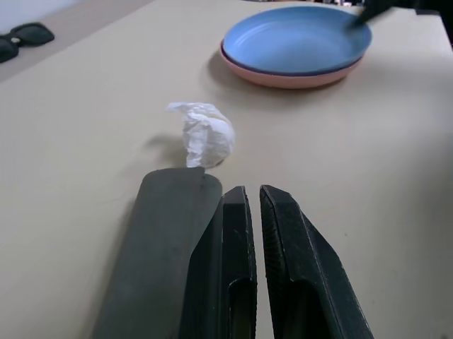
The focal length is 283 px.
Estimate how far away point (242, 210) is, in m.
0.076
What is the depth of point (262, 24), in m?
0.423
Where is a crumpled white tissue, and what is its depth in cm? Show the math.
Pixel: (204, 133)
Edge pixels: (196, 103), (215, 166)
Apparent size = √((215 - 196)² + (166 - 103)²) = 66 px
Real size ≈ 5.7 cm
Distance = focal length × real size / apparent size = 283 × 5.7 / 66 = 24.4 cm
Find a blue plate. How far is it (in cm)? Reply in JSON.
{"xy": [297, 39], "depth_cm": 39.5}
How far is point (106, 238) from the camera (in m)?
0.203
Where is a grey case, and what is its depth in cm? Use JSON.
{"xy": [159, 239], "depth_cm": 16.9}
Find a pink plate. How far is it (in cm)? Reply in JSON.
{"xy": [283, 77], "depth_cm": 30.7}
